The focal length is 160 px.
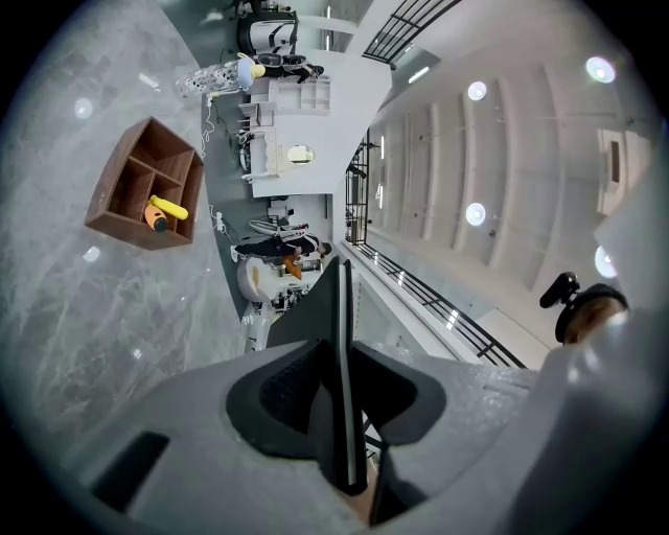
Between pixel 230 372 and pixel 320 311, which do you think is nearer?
pixel 230 372

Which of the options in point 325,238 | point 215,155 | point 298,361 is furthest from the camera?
point 325,238

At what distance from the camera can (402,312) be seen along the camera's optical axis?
2.371 meters

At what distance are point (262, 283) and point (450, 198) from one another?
568.4 centimetres

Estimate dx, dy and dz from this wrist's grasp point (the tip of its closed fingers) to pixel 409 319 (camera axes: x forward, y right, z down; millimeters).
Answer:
(2119, 1149, 841)

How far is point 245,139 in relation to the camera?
2.393 m

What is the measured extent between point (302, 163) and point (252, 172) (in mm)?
1130

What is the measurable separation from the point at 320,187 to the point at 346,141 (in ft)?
4.231

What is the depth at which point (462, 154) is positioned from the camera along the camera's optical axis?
3341 mm

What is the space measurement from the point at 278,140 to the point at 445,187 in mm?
4978

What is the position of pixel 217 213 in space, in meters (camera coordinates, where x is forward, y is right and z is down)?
(1.785, -1.565, -0.647)

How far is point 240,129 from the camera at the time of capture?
7.726ft

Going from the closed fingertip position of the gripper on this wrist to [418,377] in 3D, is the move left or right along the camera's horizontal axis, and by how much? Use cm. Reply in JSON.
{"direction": "right", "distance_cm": 2.8}

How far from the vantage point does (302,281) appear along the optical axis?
3.349 m

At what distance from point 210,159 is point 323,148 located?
2500 millimetres

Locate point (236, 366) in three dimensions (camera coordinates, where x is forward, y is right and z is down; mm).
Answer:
(61, -47, 51)

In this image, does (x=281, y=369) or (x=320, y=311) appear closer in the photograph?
(x=281, y=369)

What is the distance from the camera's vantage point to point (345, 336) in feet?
0.338

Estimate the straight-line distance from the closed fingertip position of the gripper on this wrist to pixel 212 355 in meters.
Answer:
0.549

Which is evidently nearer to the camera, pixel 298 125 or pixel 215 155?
pixel 215 155

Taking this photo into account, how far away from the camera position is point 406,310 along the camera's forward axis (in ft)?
7.881

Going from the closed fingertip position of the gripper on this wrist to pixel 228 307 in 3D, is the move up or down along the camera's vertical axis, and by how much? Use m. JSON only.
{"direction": "down", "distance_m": 0.140}

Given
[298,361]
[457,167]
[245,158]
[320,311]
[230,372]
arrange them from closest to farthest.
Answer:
[230,372] < [298,361] < [320,311] < [245,158] < [457,167]

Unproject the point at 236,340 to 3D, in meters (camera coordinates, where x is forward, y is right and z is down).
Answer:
(0.593, -0.435, 0.350)

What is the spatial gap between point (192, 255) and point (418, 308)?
2.746 m

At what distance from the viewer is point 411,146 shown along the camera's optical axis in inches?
193.70

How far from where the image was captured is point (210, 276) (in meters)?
0.469
